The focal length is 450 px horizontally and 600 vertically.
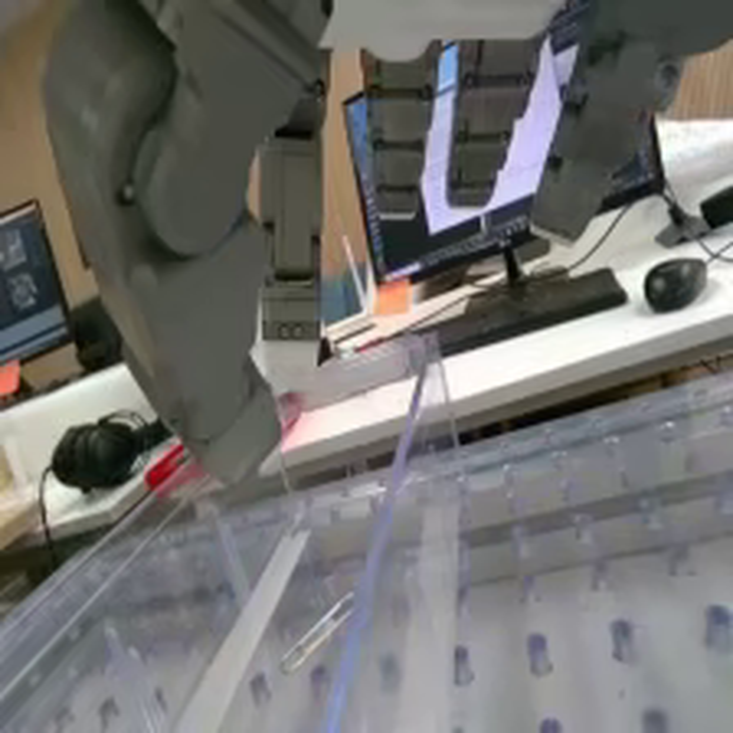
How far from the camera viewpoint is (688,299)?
20.70 inches

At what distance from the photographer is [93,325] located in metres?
1.132

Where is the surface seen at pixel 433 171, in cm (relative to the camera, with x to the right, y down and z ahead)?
(12.2, -28.6, 88.1)

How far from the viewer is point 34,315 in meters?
1.327

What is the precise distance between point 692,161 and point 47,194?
305.4 centimetres

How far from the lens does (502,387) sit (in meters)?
0.530

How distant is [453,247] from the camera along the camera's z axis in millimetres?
879

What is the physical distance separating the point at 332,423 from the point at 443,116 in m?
0.744

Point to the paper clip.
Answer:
(319, 633)

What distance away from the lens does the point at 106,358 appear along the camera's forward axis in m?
1.101

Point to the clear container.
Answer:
(381, 525)

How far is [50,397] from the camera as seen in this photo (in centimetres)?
103.5

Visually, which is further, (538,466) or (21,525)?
(21,525)

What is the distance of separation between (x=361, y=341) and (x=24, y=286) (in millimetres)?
1065

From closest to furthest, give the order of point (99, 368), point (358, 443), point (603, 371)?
1. point (358, 443)
2. point (603, 371)
3. point (99, 368)

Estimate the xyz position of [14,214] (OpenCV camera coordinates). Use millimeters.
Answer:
(-1051, -335, 1310)

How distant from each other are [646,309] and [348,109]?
641 millimetres

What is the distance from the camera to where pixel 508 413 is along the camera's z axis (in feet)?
1.747

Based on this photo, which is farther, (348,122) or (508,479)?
(348,122)
